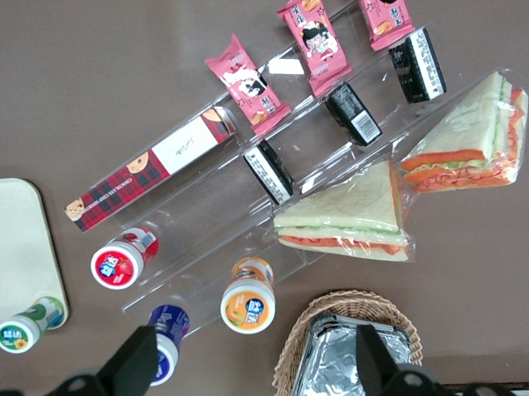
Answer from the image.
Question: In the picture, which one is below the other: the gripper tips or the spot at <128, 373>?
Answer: the spot at <128, 373>

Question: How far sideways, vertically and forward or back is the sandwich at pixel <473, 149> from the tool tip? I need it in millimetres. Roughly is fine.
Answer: 173 millimetres to the right, then 89 millimetres up, then 145 millimetres forward

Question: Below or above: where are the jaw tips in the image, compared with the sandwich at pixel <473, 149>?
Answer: below

